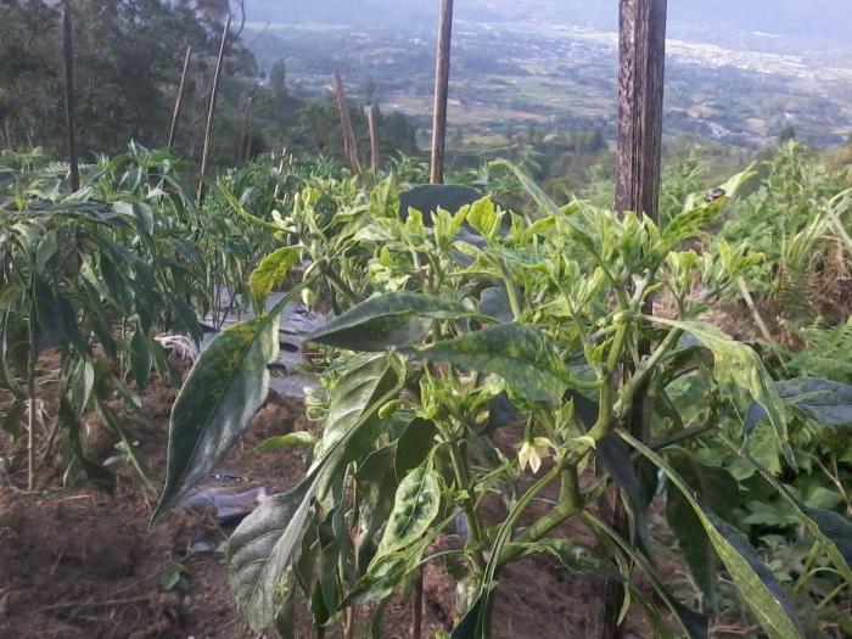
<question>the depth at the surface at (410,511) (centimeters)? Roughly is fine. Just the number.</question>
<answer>55</answer>
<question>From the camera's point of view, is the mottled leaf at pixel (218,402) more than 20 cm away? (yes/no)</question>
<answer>yes</answer>
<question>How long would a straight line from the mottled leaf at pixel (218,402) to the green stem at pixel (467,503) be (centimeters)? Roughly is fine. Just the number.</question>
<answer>14</answer>
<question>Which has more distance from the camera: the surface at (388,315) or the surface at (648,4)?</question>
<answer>surface at (648,4)</answer>
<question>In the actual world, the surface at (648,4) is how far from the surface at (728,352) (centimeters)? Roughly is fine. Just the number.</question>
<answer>27</answer>
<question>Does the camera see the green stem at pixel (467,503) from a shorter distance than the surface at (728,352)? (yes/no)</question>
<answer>no</answer>
